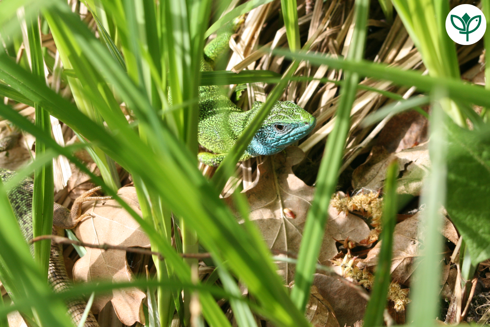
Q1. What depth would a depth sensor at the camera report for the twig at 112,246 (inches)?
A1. ~5.1 inches

